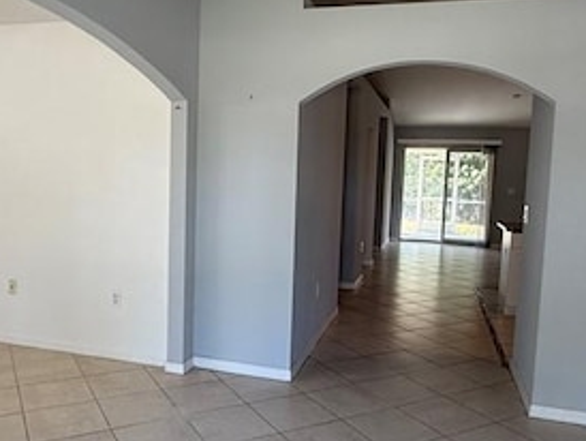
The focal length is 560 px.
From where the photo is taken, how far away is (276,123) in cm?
365

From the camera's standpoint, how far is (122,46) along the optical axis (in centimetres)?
299

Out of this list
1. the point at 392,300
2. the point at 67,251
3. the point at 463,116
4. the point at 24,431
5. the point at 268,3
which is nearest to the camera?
the point at 24,431

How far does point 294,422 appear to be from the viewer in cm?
324

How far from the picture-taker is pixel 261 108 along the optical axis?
3.67 m

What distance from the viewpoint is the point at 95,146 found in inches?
162

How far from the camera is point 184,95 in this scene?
3576mm

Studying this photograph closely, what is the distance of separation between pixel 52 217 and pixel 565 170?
3609mm

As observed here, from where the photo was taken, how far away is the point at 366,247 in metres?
8.54

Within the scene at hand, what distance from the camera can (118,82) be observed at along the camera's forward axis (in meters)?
4.00

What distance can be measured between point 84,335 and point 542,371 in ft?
10.6

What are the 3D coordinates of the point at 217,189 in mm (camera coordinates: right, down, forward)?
(-532, -213, 3803)

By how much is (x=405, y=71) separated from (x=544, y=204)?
3666 mm

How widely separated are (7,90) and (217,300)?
7.79ft

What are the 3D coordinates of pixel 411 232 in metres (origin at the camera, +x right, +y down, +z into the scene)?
(2.57, 0.26, 12.40)

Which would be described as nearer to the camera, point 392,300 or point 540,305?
point 540,305

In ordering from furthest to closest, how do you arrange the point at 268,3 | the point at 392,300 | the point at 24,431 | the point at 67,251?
the point at 392,300
the point at 67,251
the point at 268,3
the point at 24,431

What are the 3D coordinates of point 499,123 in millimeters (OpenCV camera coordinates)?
(4168, -1985, 11568)

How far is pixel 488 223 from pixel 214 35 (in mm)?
9442

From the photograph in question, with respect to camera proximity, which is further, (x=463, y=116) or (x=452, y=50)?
(x=463, y=116)

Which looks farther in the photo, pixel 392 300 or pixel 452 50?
pixel 392 300

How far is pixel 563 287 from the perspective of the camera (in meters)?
3.41

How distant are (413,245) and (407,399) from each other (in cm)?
814
